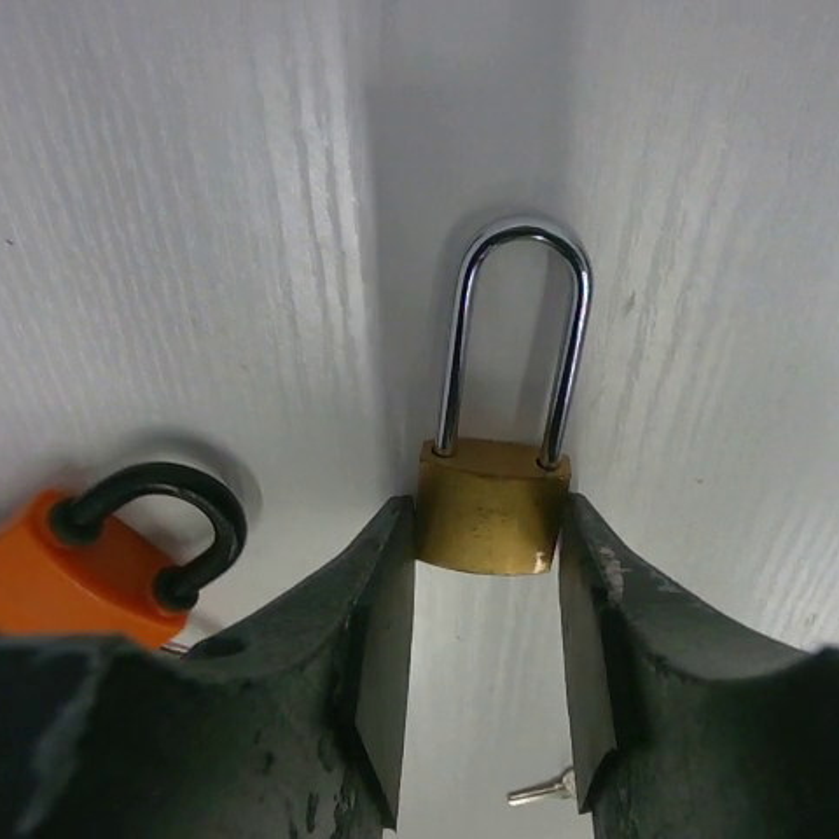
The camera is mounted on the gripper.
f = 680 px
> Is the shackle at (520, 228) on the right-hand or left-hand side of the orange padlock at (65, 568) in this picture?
right
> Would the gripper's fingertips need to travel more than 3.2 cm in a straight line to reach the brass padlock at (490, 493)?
no
